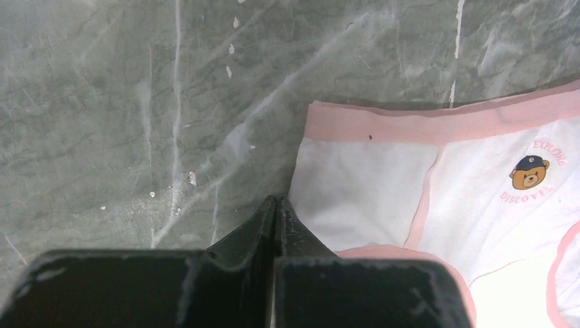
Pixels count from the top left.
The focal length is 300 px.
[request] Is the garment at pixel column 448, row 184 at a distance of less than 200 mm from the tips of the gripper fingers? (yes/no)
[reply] yes
